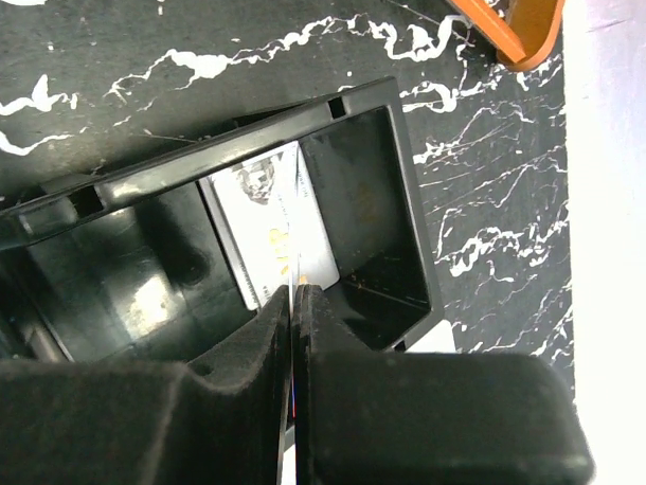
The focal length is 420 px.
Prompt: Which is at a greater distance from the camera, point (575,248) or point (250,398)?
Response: Point (575,248).

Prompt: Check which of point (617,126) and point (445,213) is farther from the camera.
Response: The farther one is point (617,126).

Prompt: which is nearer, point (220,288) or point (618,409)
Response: Point (220,288) is nearer.

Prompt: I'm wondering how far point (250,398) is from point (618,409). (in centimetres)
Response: About 61.6 centimetres.

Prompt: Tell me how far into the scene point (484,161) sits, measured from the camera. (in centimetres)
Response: Close to 34.4 centimetres.

